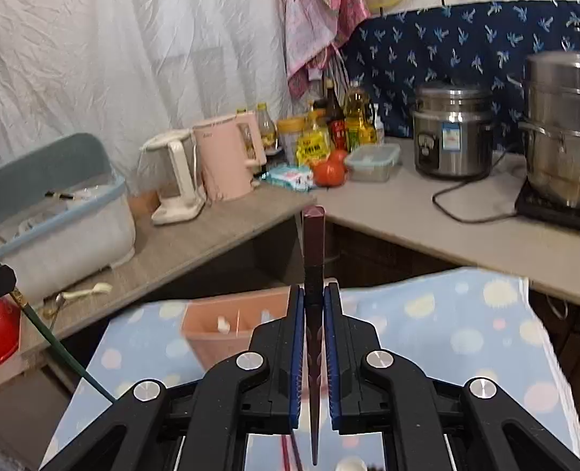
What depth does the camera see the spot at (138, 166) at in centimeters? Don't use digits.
Ninety-three centimetres

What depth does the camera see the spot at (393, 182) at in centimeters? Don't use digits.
Ninety-three centimetres

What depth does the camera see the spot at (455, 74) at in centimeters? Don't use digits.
Ninety-four centimetres

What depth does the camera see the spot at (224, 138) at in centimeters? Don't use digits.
Eighty-eight centimetres

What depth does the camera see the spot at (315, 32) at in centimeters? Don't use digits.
One hundred twelve centimetres

